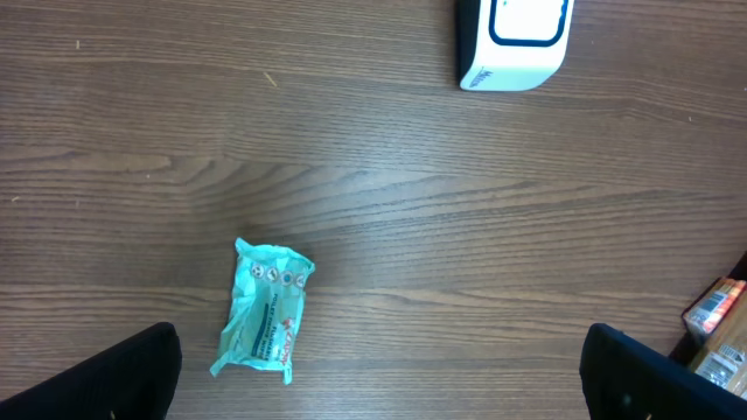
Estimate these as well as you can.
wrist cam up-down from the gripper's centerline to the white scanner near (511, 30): 69 millimeters up
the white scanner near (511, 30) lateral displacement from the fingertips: 122 millimeters right
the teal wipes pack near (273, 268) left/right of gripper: left
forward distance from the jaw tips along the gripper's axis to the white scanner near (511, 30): 303 millimeters
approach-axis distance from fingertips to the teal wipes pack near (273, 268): 220 millimeters
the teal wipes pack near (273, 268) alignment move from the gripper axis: 94 millimeters left and 130 millimeters down
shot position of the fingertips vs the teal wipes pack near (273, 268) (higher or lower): lower
